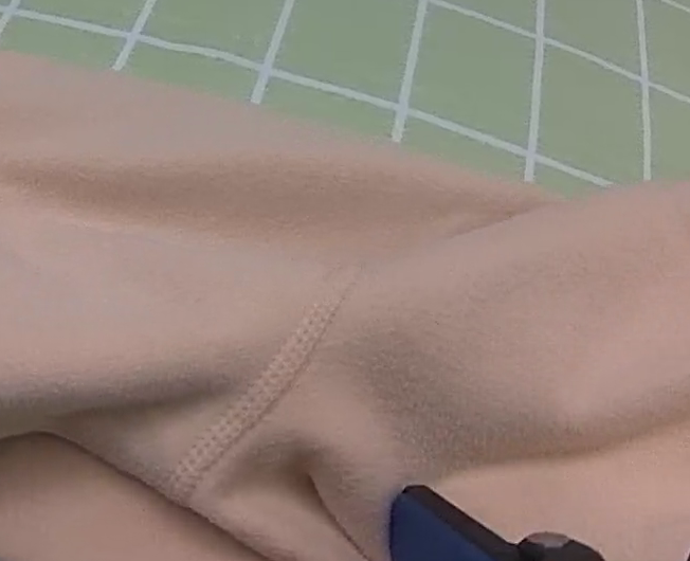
depth to point (511,83) (m)	0.23
real distance point (162,28) to point (494,22) (m)	0.10
z offset point (593,38) from point (414,139) (m)	0.03
